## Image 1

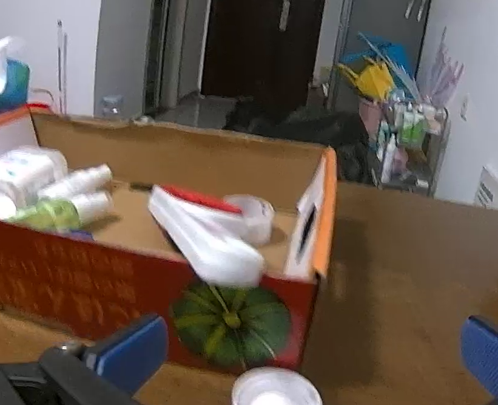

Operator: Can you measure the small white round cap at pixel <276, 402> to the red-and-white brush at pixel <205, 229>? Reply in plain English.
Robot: Roughly 8.7 cm.
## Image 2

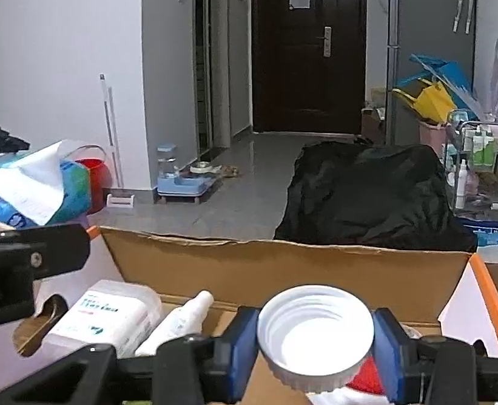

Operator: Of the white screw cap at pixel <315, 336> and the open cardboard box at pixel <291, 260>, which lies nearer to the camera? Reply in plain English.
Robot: The white screw cap, by the look of it.
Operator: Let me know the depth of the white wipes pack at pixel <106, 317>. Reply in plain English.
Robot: It's about 30.7 cm away.
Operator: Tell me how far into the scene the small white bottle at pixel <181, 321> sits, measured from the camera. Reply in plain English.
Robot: Approximately 33.3 cm.
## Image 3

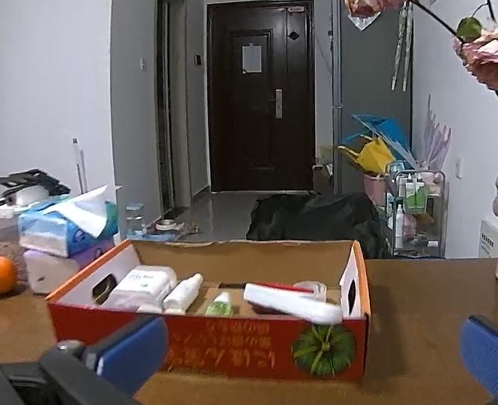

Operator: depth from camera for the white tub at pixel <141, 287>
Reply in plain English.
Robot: Roughly 53.9 cm.
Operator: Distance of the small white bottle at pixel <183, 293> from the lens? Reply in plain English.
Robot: Looks like 56.3 cm.
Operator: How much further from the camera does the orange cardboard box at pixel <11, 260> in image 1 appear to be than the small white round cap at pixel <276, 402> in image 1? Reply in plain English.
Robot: Close to 3.2 cm.
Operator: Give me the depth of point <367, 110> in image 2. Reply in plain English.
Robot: Roughly 427.4 cm from the viewpoint.
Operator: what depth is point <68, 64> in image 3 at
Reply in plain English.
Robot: Close to 280.6 cm.
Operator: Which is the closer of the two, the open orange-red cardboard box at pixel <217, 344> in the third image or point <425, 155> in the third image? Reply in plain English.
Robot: That would be the open orange-red cardboard box at pixel <217, 344> in the third image.
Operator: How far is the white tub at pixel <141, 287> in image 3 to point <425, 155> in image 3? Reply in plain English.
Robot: Somewhere around 236.2 cm.
